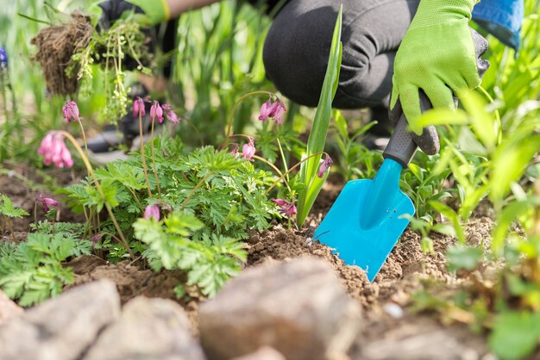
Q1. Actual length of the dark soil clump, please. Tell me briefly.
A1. Estimated 107 millimeters.

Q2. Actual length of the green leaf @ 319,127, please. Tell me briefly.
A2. Estimated 262 millimeters.

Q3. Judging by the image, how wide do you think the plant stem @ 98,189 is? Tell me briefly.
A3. Roughly 4 millimeters.

